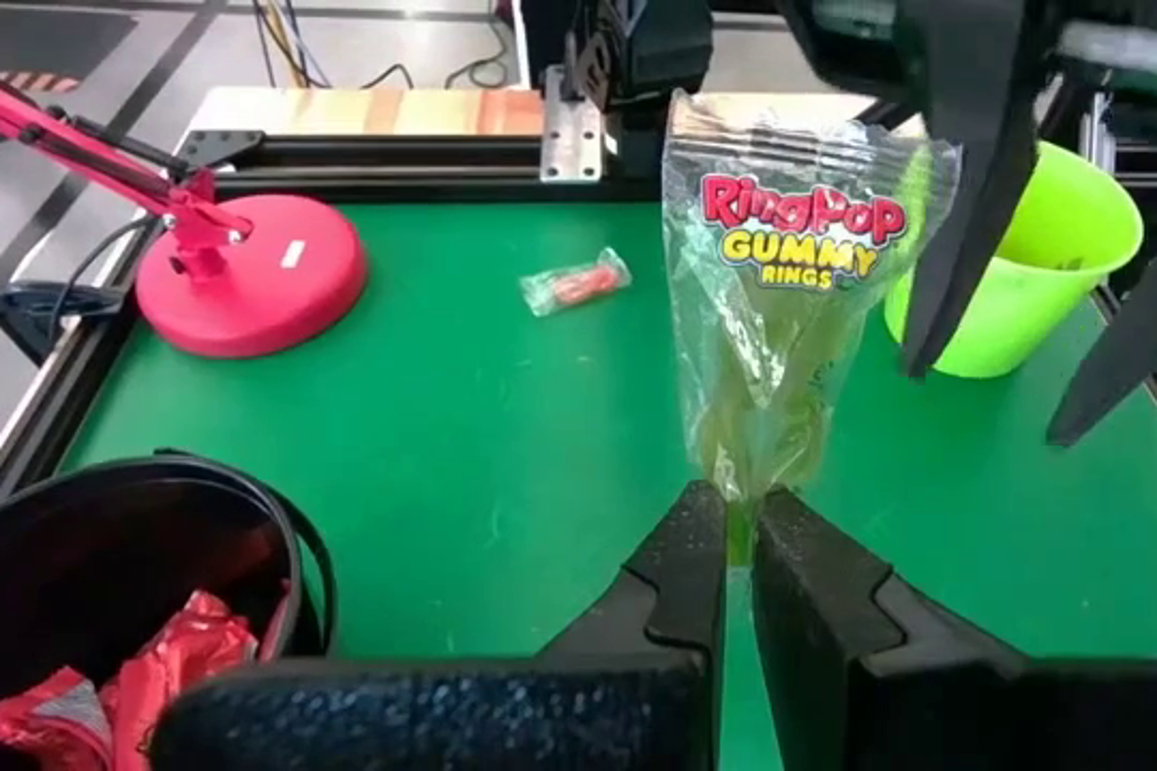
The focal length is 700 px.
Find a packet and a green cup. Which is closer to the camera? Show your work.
Packet: at (804, 210), depth ≈ 8.9 cm
Green cup: at (1076, 232), depth ≈ 47.2 cm
Depths: 8.9 < 47.2
Closer to the camera: packet
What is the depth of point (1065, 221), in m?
0.48
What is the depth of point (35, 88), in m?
2.12
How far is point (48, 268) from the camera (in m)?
1.67
